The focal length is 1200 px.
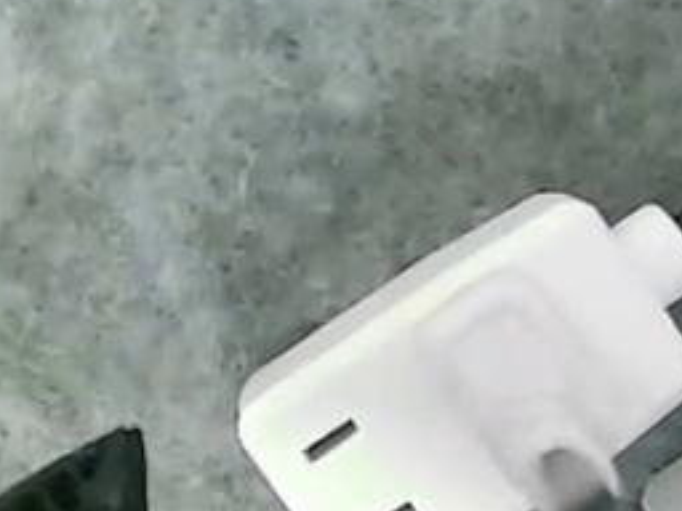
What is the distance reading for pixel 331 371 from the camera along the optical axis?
0.459 feet

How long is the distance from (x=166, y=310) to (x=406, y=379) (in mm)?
36

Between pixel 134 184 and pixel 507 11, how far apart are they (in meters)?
0.052

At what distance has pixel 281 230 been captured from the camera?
0.157 m

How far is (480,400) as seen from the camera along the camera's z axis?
13.7cm

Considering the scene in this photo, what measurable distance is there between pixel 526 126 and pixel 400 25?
0.021m

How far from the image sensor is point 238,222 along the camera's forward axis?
15.6 centimetres

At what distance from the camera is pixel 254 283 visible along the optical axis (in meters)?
0.157

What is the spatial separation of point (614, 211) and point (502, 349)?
1.25 inches

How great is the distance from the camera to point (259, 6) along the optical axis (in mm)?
153

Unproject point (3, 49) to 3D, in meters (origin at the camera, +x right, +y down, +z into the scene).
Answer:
(-0.043, -0.026, 0.151)

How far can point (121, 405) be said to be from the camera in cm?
15.8

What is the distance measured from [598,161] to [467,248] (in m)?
0.025

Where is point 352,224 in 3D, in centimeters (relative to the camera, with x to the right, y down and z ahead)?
(0.2, -0.4, 15.7)

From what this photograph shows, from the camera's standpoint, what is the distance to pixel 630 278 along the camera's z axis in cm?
14.2

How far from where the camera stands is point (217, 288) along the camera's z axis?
15.7 cm

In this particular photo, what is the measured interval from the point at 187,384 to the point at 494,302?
0.146 ft

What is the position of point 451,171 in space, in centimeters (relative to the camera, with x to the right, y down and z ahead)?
(1.4, -1.1, 15.7)
